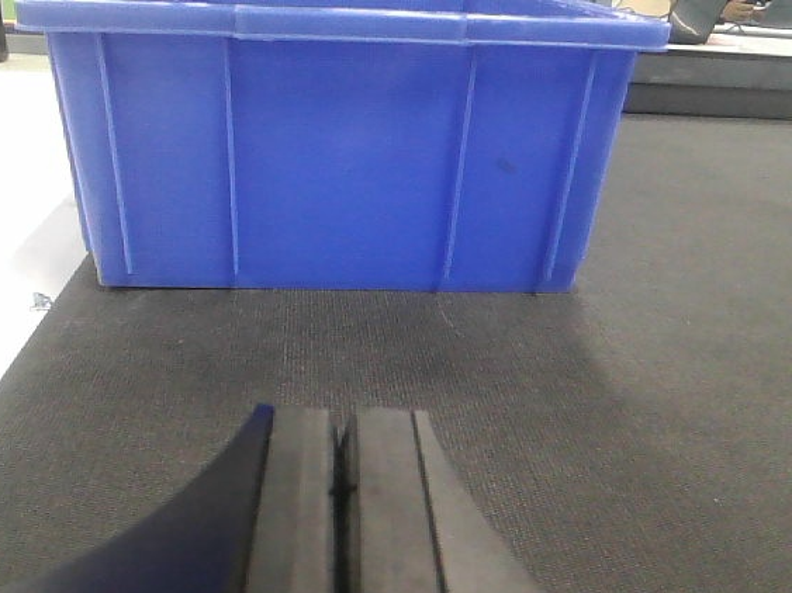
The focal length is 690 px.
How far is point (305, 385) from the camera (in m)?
0.357
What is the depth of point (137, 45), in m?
0.362
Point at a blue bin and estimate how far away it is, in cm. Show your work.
Pixel: (296, 144)
Endpoints: (69, 145), (609, 145)
Size in pixels = 609 - 69 = 540 px
Real size ≈ 31.3 cm
Depth = focal length · real size / size in pixels = 690 · 31.3 / 540 = 40.0 cm
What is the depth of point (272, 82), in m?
0.378
